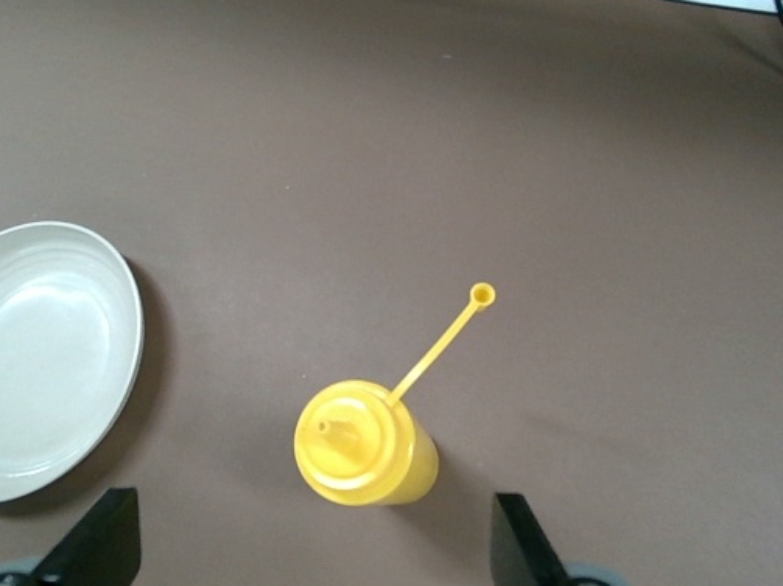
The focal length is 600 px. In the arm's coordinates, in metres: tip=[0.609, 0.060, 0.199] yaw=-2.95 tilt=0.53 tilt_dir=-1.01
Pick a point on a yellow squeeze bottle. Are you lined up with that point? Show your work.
Yellow squeeze bottle: at (365, 451)
Spot straight below the gripper: (373, 511)
Offset right in the picture ~ 0.002 m
Offset up in the picture ~ 0.020 m
Picture right, in the arm's axes = (cos(yaw), sin(yaw)) = (cos(-2.95), sin(-2.95)) = (-0.982, -0.190)
Picture up, in the arm's axes = (-sin(yaw), cos(yaw)) = (0.190, -0.982)
Move = offset right * picture right + offset up * picture up = 0.002 * (-0.982, -0.190) + 0.020 * (0.190, -0.982) = (0.002, -0.020) m
Target = tip + move = (0.609, 0.060) + (0.002, -0.020) = (0.611, 0.040) m
Distance to move = sqrt(0.002**2 + (-0.020)**2) = 0.02010 m
Lined up (within 0.02 m)? 0.02010 >= 0.02, so no
